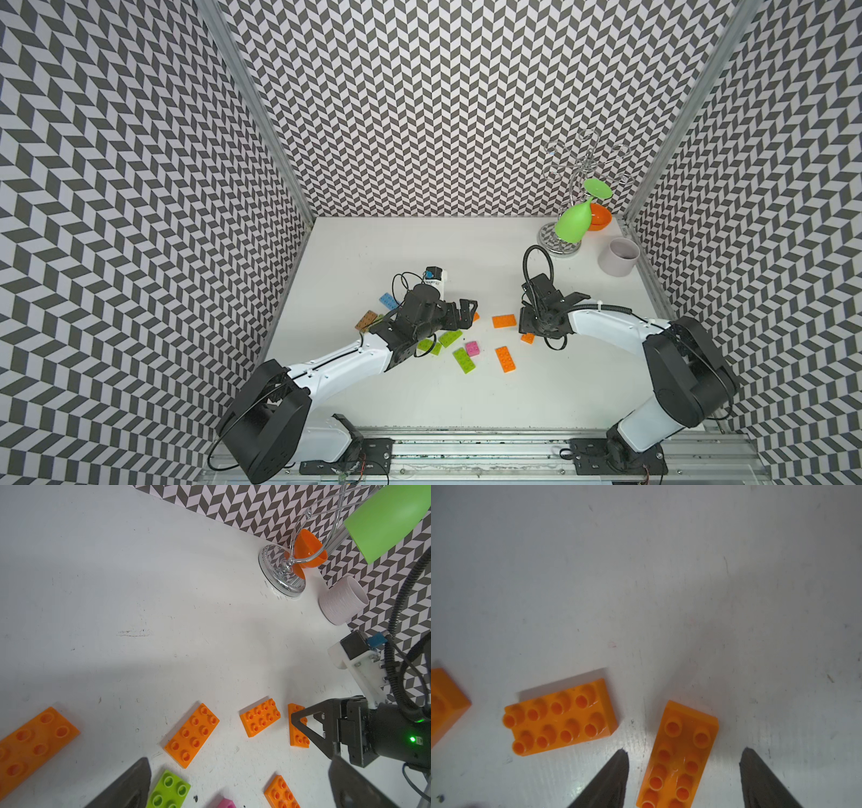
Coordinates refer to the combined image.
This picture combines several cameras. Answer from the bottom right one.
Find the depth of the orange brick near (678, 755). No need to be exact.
around 4 inches
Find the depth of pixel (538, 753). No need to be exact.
around 5 inches
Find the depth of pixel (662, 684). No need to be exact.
around 4 inches
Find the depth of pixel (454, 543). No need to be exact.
around 5 inches
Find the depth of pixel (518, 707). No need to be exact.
around 5 inches
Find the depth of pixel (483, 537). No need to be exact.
around 5 inches
